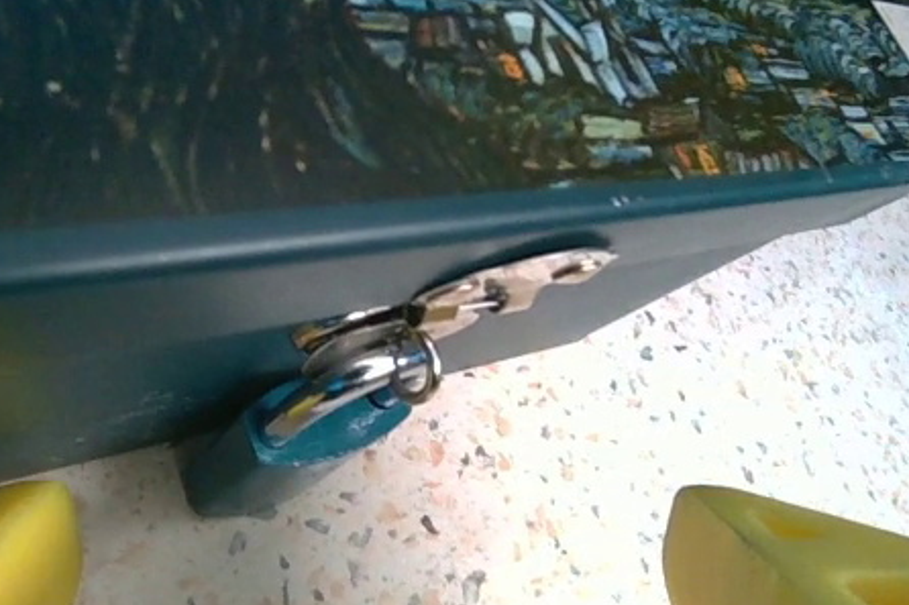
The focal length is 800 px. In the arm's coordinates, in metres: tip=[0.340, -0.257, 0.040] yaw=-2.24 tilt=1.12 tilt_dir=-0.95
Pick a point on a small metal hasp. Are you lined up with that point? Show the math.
Small metal hasp: pixel (512, 290)
Going straight down, the gripper lands at: (273, 565)
Error right in the image ≈ -0.003 m
Error up in the image ≈ 0.015 m
Image right, in the arm's axes = (cos(yaw), sin(yaw)) = (cos(-2.24), sin(-2.24)) = (-0.620, -0.784)
Image up, in the arm's axes = (-sin(yaw), cos(yaw)) = (0.784, -0.620)
Move = error right · image right + error up · image up = -0.003 · (-0.620, -0.784) + 0.015 · (0.784, -0.620) = (0.014, -0.007) m
Goal = tip + move = (0.340, -0.257) + (0.014, -0.007) = (0.354, -0.264) m
Length of the move = √(0.014² + (-0.007)²) = 0.016 m
Lined up (within 0.02 m)? 0.016 < 0.02, so yes
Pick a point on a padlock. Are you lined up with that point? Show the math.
Padlock: pixel (329, 416)
Going straight down, the gripper lands at: (273, 565)
Error right in the image ≈ -0.007 m (as if seen from straight overhead; perspective puts the point's pixel right of the landing spot)
Error up in the image ≈ 0.011 m
Image right, in the arm's axes = (cos(yaw), sin(yaw)) = (cos(-2.24), sin(-2.24)) = (-0.620, -0.784)
Image up, in the arm's axes = (-sin(yaw), cos(yaw)) = (0.784, -0.620)
Move = error right · image right + error up · image up = -0.007 · (-0.620, -0.784) + 0.011 · (0.784, -0.620) = (0.013, -0.001) m
Goal = tip + move = (0.340, -0.257) + (0.013, -0.001) = (0.353, -0.258) m
Length of the move = √(0.013² + (-0.001)²) = 0.013 m
Lined up (within 0.02 m)? 0.013 < 0.02, so yes
